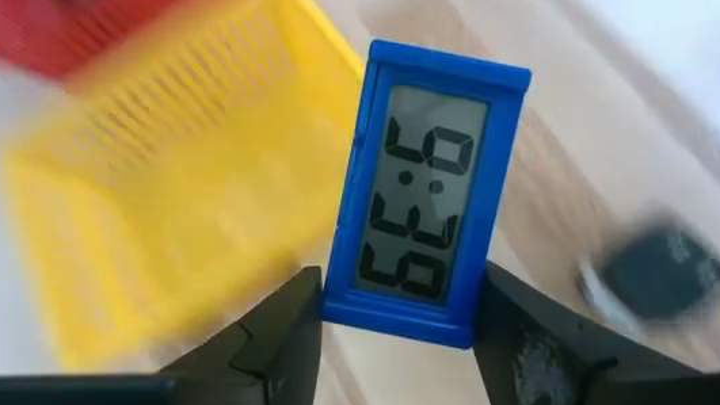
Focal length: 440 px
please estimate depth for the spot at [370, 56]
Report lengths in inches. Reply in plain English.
The range from the camera to the spot at [370, 56] is 3.7 in.

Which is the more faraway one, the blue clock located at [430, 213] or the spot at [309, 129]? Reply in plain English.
Of the blue clock located at [430, 213] and the spot at [309, 129], the more remote from the camera is the spot at [309, 129].

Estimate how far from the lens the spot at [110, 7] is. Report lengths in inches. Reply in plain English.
The spot at [110, 7] has a depth from the camera of 8.7 in.

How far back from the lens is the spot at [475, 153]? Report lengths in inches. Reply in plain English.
The distance from the camera to the spot at [475, 153] is 3.8 in.

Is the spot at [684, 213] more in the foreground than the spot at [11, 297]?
yes

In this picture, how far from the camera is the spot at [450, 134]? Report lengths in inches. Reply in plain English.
The distance from the camera to the spot at [450, 134] is 3.8 in.

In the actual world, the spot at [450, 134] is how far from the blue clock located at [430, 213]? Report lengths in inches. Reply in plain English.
The distance from the spot at [450, 134] to the blue clock located at [430, 213] is 0.7 in.

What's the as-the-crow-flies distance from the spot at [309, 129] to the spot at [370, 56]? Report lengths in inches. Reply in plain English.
The distance of the spot at [309, 129] from the spot at [370, 56] is about 5.7 in.

